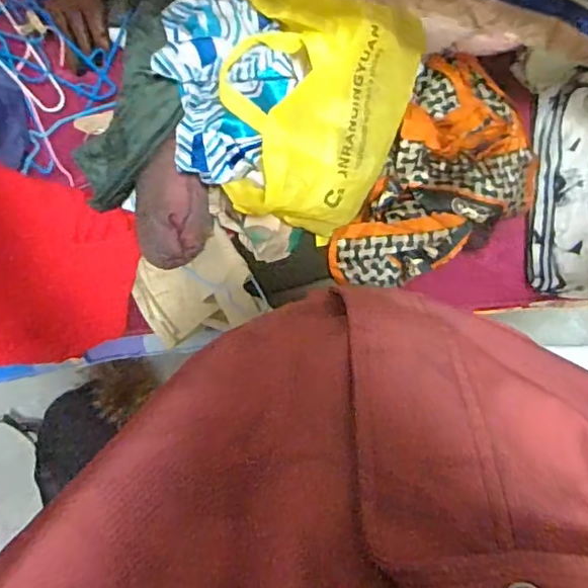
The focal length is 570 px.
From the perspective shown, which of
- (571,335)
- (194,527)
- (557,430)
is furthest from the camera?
(571,335)

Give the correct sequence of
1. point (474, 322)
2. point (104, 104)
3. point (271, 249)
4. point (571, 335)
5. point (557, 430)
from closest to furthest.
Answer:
1. point (557, 430)
2. point (474, 322)
3. point (271, 249)
4. point (104, 104)
5. point (571, 335)

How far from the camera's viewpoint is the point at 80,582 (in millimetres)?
167

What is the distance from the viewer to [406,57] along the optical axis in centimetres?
75.4

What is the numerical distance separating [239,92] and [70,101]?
35.2 centimetres

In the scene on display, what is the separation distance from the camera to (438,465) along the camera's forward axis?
0.730 ft

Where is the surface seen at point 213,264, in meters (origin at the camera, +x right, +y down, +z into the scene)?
(-0.120, -0.044, 0.858)

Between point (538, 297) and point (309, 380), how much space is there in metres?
0.73

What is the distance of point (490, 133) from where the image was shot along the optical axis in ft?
2.64

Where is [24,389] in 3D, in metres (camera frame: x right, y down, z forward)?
(-0.618, 0.218, 1.353)

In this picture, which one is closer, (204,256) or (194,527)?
(194,527)

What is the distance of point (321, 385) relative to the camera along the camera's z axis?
0.814 ft

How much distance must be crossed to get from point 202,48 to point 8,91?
0.37m

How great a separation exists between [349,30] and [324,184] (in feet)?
0.62

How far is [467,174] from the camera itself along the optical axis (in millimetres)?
811

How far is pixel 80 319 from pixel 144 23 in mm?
447

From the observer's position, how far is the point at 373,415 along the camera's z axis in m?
0.24

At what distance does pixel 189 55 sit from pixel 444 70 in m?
0.38

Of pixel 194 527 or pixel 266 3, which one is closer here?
pixel 194 527

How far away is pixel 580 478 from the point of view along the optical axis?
23.6cm

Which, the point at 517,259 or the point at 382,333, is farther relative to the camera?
the point at 517,259

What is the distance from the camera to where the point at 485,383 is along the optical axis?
263mm

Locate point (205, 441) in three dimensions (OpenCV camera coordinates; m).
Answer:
(-0.032, 0.055, 0.215)
